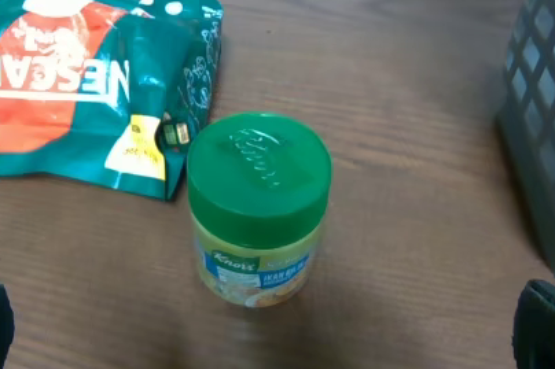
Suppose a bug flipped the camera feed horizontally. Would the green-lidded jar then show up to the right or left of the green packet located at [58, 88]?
Left.
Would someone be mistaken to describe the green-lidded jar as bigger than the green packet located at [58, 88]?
Yes.
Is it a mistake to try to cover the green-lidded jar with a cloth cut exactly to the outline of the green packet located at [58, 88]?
No.
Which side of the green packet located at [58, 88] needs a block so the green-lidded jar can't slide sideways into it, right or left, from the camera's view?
Right.
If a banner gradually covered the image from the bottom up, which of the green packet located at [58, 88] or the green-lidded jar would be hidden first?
The green-lidded jar.
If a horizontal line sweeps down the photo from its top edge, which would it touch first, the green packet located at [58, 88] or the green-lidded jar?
The green packet.
